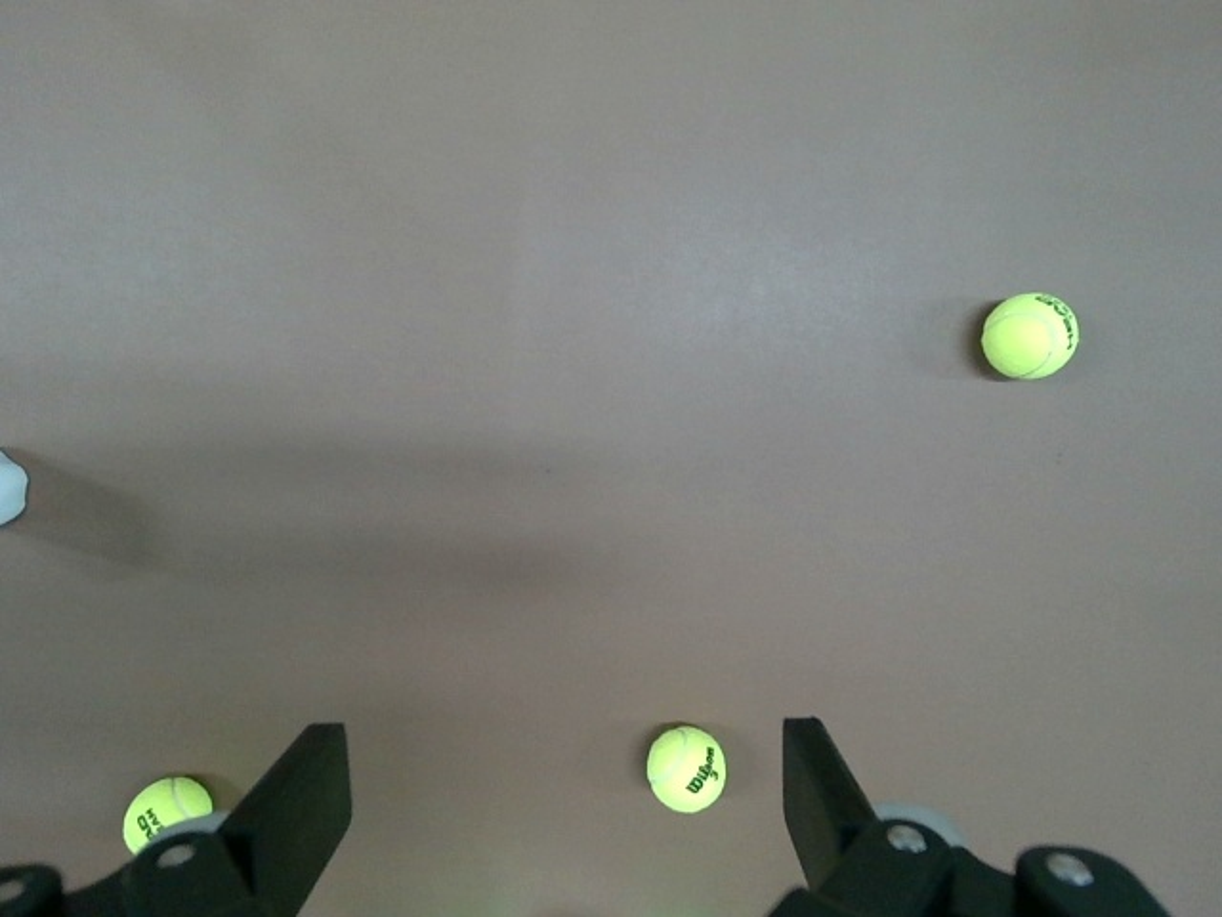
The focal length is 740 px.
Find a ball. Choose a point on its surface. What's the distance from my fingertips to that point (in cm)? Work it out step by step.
Where the fingertips would meet: pixel (566, 730), depth ≈ 16.4 cm
Ball: pixel (1028, 342), depth ≈ 55.2 cm
Forward = object depth - fingertip depth = 55.2 - 16.4 = 38.8 cm
Right of the fingertips ≈ 32.2 cm
Down from the fingertips ≈ -14.9 cm
Straight-line distance = √(forward² + right² + down²) = √(38.8² + 32.2² + (-14.9)²) = 52.6 cm
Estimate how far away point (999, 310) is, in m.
0.569
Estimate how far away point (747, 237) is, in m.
0.598
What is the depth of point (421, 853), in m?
0.689
